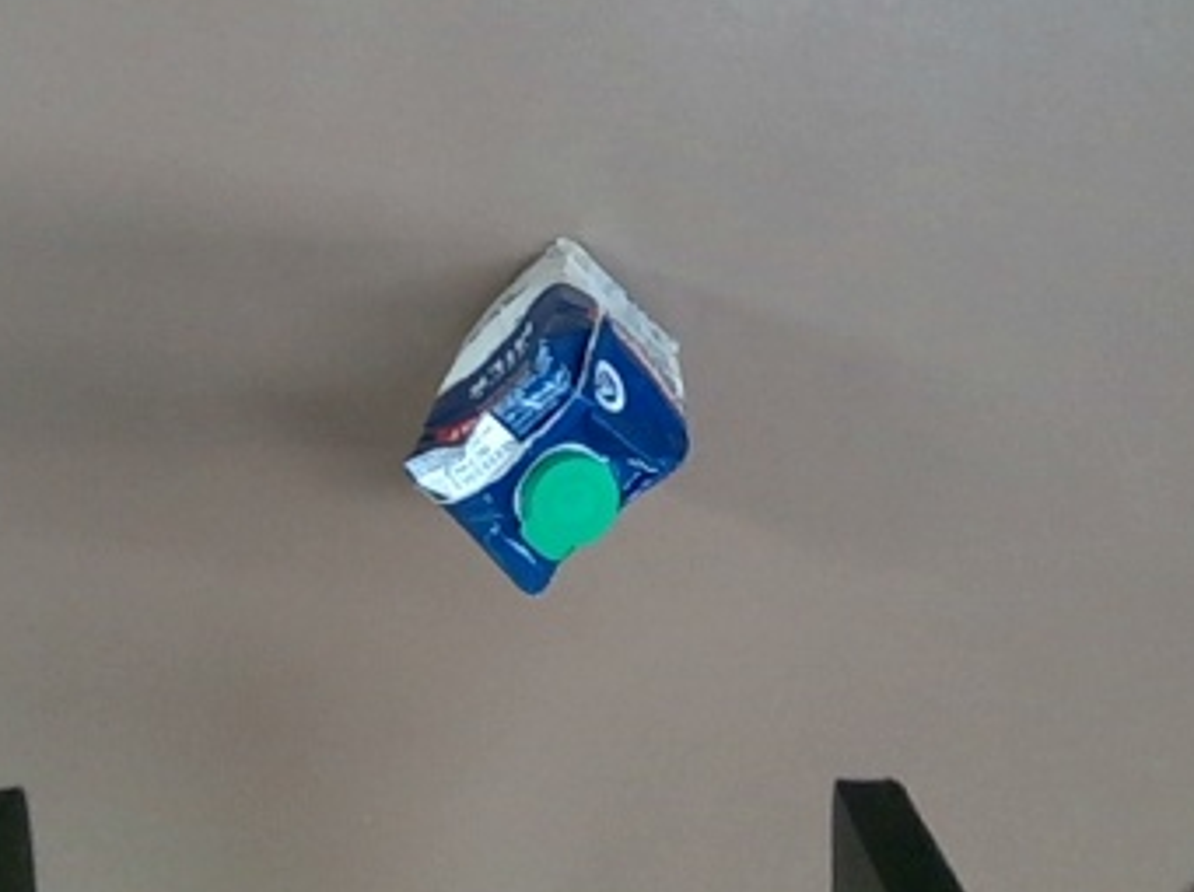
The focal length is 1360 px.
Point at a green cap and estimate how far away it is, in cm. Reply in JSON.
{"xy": [565, 498], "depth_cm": 43.5}
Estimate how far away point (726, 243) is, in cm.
62.0
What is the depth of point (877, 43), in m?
0.601
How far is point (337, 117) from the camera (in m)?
0.618
